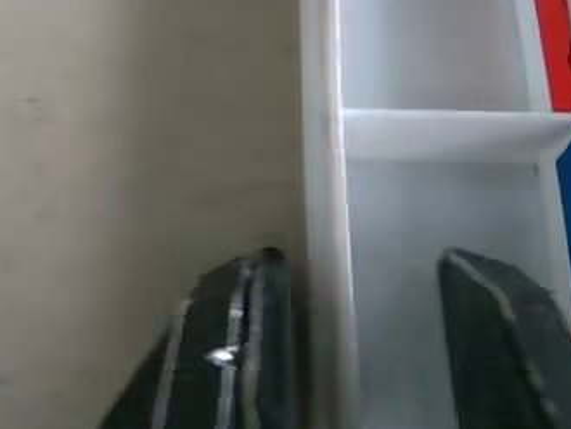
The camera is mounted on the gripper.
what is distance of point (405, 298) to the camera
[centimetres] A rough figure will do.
Roughly 10 cm from the viewpoint.

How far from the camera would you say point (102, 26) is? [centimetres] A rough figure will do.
Depth: 11 cm.

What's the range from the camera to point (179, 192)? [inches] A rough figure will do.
About 4 in.

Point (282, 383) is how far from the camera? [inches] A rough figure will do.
I'd estimate 3 in.

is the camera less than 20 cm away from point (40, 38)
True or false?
true

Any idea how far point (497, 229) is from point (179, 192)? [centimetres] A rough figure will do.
5 cm or so.

